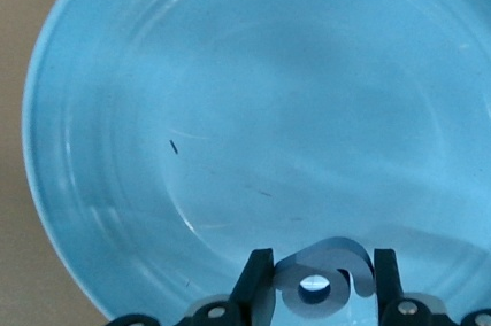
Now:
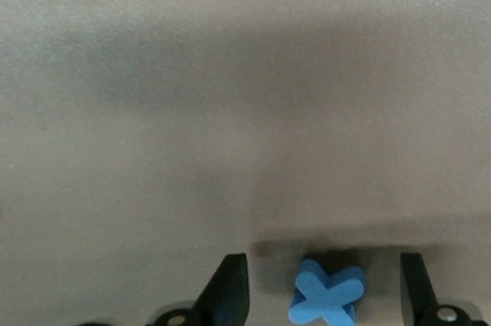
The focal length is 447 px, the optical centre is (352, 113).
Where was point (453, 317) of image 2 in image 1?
on the gripper
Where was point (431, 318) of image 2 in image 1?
on the gripper
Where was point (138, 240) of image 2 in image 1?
out of view
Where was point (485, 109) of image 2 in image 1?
out of view
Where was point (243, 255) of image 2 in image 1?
on the gripper
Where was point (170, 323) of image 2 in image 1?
on the gripper
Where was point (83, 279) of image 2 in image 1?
out of view
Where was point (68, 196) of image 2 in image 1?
out of view
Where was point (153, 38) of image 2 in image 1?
out of view
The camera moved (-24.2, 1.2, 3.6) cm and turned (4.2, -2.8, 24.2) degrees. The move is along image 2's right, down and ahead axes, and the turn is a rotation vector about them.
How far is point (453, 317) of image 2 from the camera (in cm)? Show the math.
In image 1: it moves with the camera, so can't triangulate
Estimated depth ~ 11.0 cm
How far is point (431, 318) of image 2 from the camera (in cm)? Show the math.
In image 1: it moves with the camera, so can't triangulate
Estimated depth ~ 11.1 cm
